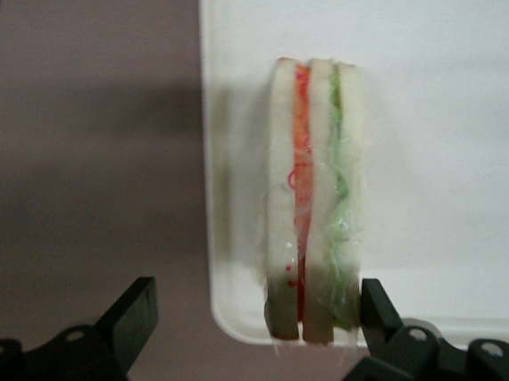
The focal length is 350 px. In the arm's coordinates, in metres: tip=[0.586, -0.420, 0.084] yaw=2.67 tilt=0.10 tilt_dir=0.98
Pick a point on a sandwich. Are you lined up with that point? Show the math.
Sandwich: pixel (315, 103)
Where the gripper would land: (261, 282)
Gap right in the image ≈ 0.025 m
Gap up in the image ≈ 0.083 m
Image right, in the arm's axes = (cos(yaw), sin(yaw)) = (cos(2.67), sin(2.67)) = (-0.891, 0.454)
Image up, in the arm's axes = (-sin(yaw), cos(yaw)) = (-0.454, -0.891)
Move = gap right × image right + gap up × image up = 0.025 × (-0.891, 0.454) + 0.083 × (-0.454, -0.891) = (-0.060, -0.063) m
Target = tip + move = (0.586, -0.420) + (-0.060, -0.063) = (0.526, -0.483) m
Distance to move = √((-0.060)² + (-0.063)²) = 0.087 m
Lined up (within 0.02 m)? 0.087 ≥ 0.02, so no
